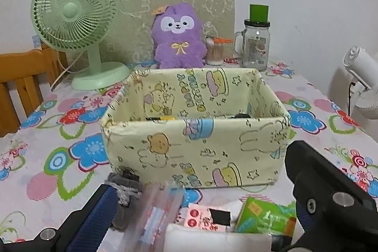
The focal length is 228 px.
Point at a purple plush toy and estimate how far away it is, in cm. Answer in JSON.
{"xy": [179, 36], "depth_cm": 55.6}
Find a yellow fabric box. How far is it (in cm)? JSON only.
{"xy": [199, 146], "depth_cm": 22.3}
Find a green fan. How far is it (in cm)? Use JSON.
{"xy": [75, 13], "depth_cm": 37.7}
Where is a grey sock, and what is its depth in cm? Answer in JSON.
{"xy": [125, 192], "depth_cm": 20.1}
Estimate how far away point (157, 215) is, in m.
0.204
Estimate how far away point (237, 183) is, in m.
0.257
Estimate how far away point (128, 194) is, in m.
0.201
